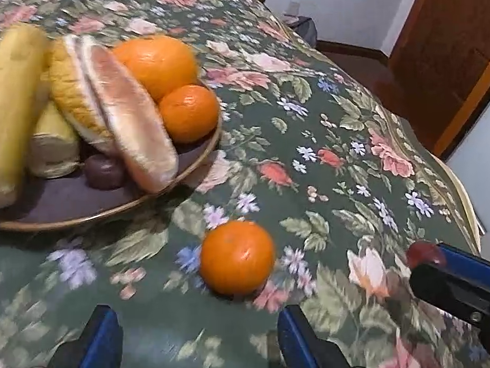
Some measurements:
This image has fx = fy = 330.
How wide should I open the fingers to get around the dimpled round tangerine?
3.3 centimeters
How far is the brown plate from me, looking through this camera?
15.3 centimeters
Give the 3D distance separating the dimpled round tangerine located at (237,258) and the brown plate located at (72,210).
8.4 centimeters
